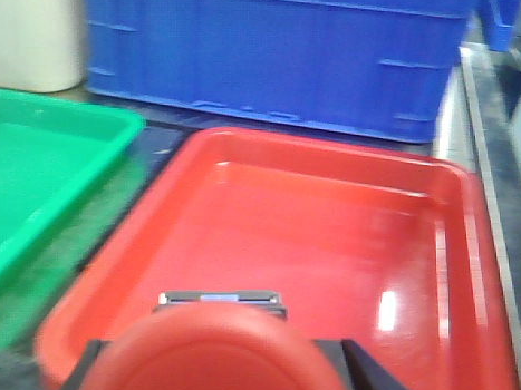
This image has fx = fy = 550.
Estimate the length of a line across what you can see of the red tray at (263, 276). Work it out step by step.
True size ~ 26.6 cm
Edge pixels: (99, 252), (504, 313)
Size in the image = sqrt((504 - 99)**2 + (313 - 252)**2) = 410 px
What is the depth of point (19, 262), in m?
0.396
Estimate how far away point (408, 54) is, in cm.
54.5
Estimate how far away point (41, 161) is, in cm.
54.0
